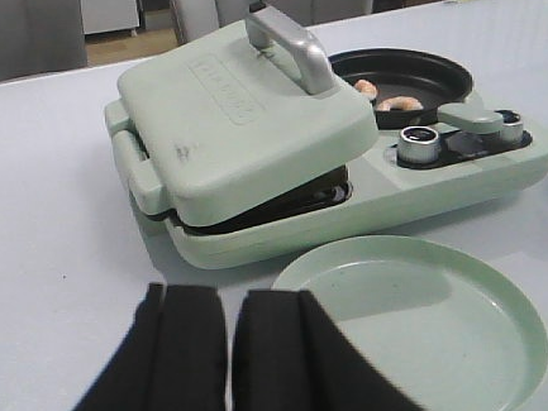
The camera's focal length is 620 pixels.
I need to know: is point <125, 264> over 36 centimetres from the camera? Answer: Yes
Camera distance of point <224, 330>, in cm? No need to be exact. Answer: About 10 centimetres
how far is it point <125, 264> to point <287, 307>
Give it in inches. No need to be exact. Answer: About 17 inches
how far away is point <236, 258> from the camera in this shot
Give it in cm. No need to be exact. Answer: About 46 centimetres
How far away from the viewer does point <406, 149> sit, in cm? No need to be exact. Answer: About 52 centimetres
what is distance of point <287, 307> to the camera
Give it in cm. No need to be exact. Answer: About 11 centimetres
